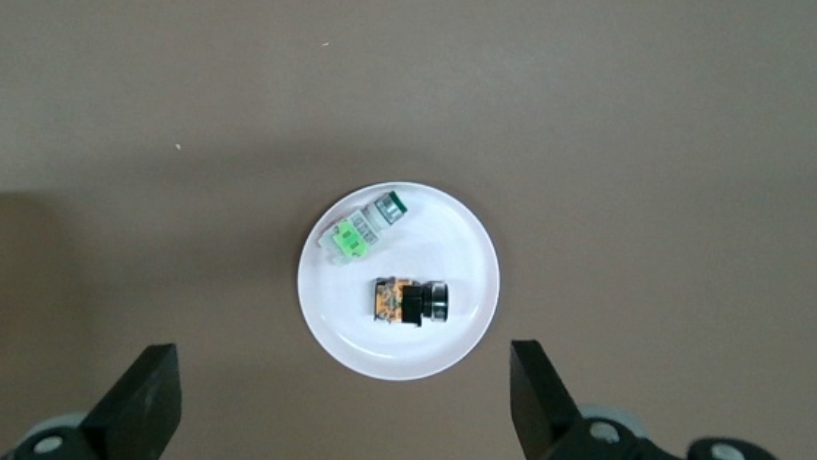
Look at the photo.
Hey, is the plate near (438, 243) within 20 inches of your fingertips right now? Reply YES or NO.
=> YES
